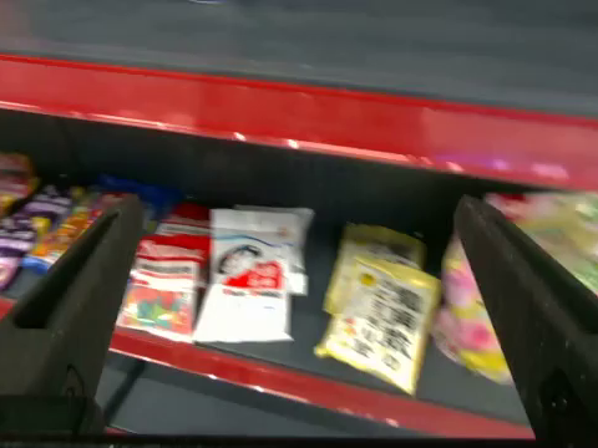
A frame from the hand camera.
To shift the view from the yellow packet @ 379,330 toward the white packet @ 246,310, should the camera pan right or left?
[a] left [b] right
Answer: a
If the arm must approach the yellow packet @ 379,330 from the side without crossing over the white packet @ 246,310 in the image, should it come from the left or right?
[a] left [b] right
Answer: b
